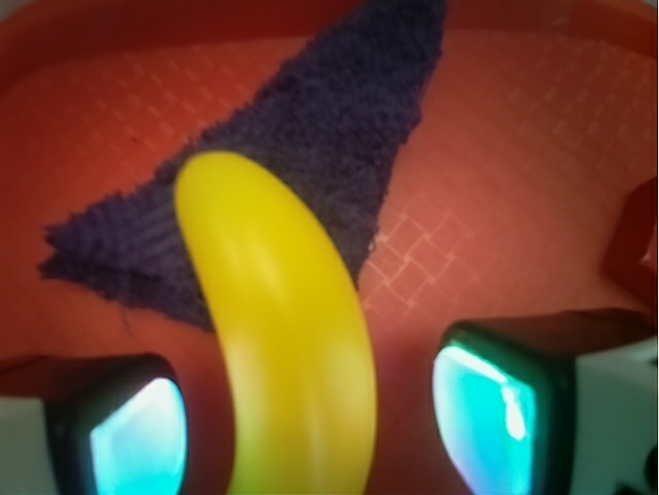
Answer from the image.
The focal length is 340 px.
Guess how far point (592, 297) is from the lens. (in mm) Approx. 84 millimetres.
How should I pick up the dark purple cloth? Pinch a raised fold or a loose corner and lift it gently, since it is soft and will droop.
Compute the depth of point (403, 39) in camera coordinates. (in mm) Approx. 82 millimetres.
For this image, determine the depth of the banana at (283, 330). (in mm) Approx. 54 millimetres.
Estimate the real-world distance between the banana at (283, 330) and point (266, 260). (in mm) Approx. 12 millimetres.
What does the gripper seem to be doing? It seems to be lining up its two fingers around a yellow banana-shaped object to grasp it.
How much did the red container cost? I can't tell its price from the photo.
